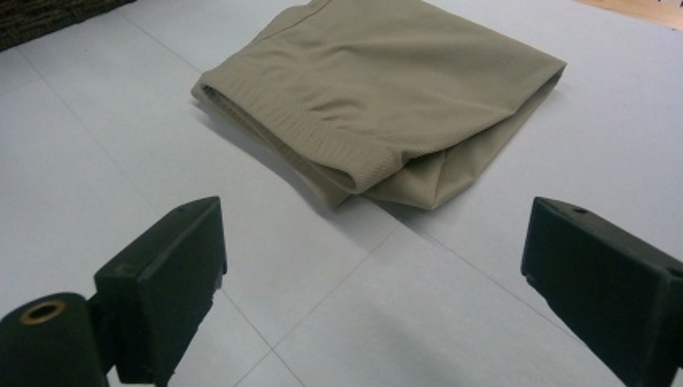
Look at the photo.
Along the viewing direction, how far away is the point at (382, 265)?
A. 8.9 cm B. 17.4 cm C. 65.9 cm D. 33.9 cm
B
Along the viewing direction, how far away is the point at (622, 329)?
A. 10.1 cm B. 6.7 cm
B
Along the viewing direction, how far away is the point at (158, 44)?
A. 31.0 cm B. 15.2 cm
A
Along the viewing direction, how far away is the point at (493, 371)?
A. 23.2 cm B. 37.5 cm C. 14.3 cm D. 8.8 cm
C
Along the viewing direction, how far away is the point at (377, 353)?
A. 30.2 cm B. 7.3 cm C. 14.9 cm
C
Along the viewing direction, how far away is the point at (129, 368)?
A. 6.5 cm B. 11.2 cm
A
